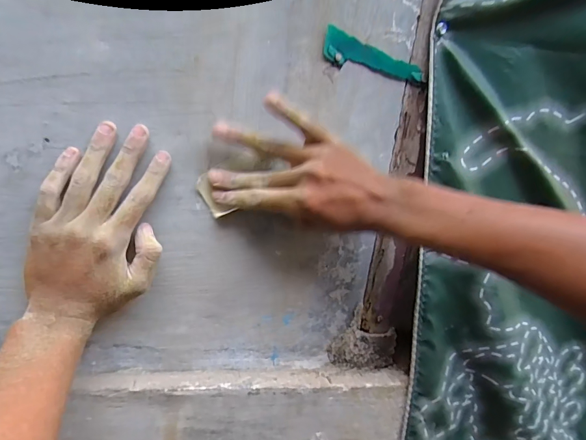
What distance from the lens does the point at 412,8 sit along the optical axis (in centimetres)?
35.6

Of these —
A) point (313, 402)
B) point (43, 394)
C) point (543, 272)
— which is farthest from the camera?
point (313, 402)

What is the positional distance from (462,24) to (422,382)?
373 mm

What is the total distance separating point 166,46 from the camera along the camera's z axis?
0.294 meters

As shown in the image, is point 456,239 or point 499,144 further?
point 499,144

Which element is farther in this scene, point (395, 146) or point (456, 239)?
point (395, 146)

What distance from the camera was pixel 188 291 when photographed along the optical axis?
0.346 metres

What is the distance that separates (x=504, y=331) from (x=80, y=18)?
0.504 metres

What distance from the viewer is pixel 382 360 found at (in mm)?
439

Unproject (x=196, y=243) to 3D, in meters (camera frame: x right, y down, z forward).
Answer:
(-0.091, 0.022, 0.339)

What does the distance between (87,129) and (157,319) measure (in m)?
0.183

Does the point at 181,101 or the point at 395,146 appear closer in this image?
the point at 181,101

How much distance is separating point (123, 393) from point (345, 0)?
0.412 metres

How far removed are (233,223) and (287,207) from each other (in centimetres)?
6.6

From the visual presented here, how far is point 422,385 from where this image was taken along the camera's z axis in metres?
0.416

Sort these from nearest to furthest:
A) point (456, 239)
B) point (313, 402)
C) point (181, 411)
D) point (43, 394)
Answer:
point (43, 394), point (456, 239), point (181, 411), point (313, 402)

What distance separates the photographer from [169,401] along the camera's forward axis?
0.342 m

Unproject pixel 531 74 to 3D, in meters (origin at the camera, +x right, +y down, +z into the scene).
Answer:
(0.236, -0.144, 0.376)

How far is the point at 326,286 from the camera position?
0.395 meters

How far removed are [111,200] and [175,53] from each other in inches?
5.23

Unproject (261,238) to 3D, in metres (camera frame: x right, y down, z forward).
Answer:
(-0.032, 0.018, 0.355)

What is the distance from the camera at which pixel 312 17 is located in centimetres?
32.7

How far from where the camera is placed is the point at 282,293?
0.378 m
